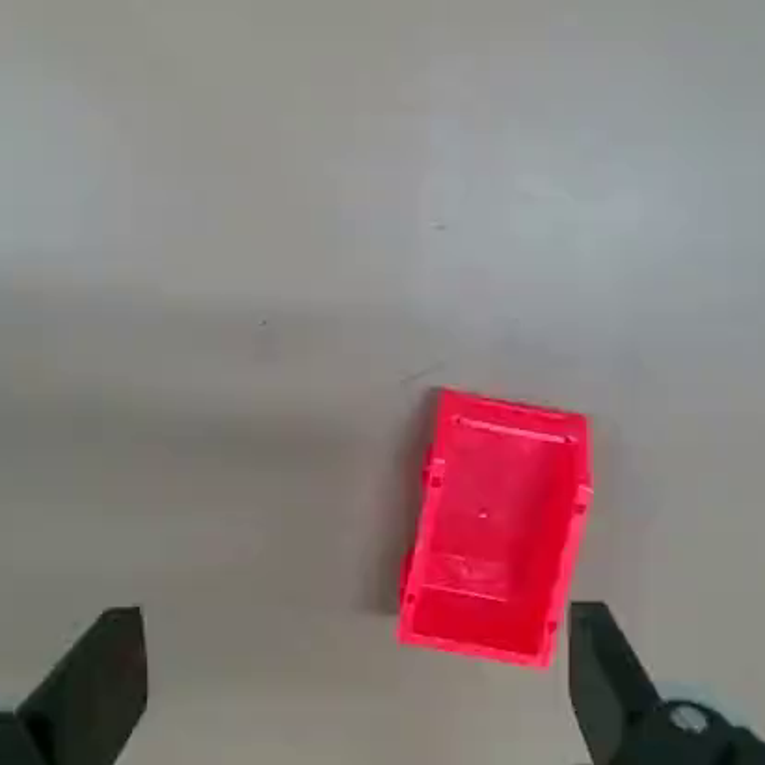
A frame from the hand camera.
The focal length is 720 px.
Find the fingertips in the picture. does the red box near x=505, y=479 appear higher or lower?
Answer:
higher
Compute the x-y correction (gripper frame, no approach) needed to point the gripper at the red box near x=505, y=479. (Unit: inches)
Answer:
3.4 to the right, 3.4 down
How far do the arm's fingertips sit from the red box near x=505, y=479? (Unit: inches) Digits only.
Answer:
16.4
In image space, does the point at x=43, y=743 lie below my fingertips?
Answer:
yes
